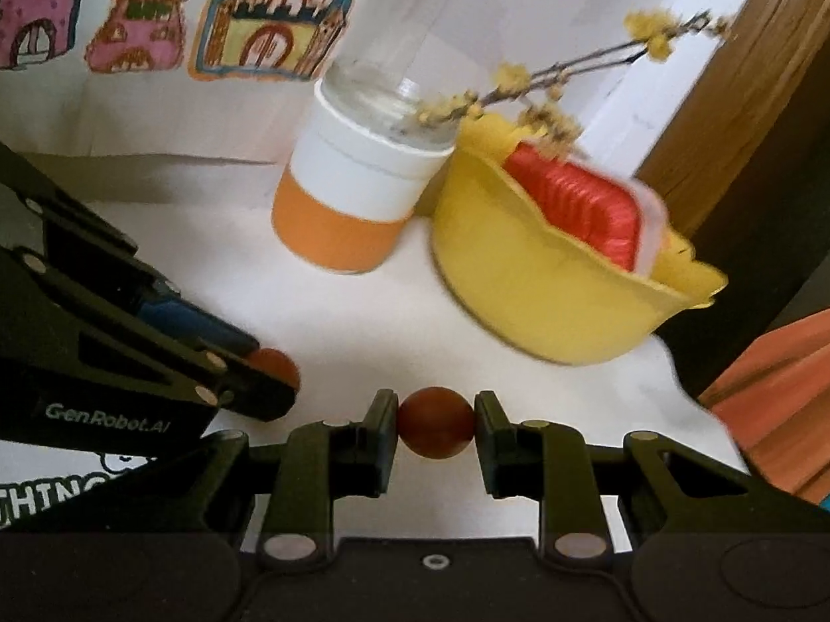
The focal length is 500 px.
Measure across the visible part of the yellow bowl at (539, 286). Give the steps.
True span ≈ 15.7 cm
Opposite edges: (433, 222), (667, 319)
Apparent span = √((667 − 433)² + (319 − 222)²) = 253 px
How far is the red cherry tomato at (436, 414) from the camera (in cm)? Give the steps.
True span ≈ 2.2 cm
Opposite edges: (436, 386), (436, 459)
Apparent span = 459 − 386 = 73 px
Depth = focal length × true span / apparent span = 500 × 2.2 / 73 = 15.1 cm
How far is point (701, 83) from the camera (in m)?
0.361
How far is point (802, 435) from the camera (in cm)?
48.1
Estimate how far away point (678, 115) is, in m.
0.379
